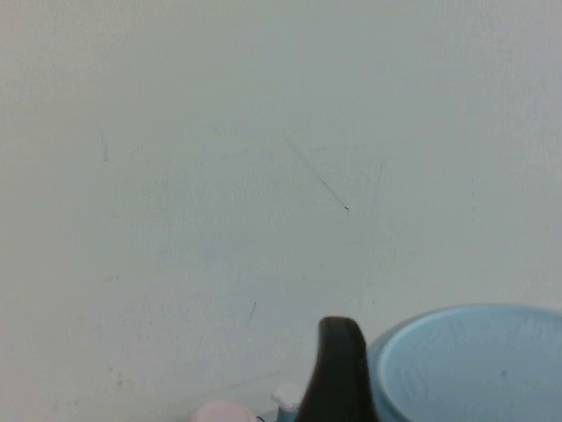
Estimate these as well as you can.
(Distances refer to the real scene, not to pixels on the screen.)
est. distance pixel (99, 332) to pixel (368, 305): 13.0 inches
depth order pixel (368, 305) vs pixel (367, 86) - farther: pixel (368, 305)
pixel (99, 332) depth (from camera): 24.1 inches
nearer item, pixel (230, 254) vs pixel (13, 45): pixel (13, 45)
